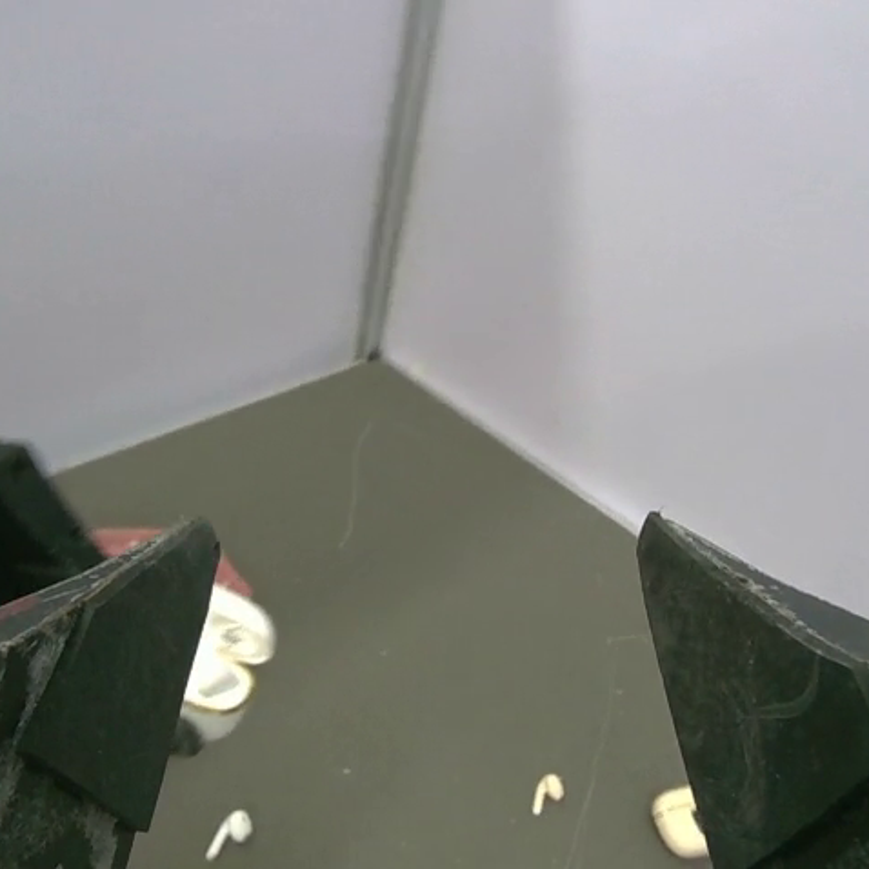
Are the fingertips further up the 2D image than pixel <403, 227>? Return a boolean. false
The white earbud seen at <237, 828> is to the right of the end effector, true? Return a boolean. false
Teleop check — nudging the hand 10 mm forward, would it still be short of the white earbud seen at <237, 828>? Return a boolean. true
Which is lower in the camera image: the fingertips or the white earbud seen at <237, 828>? the white earbud seen at <237, 828>
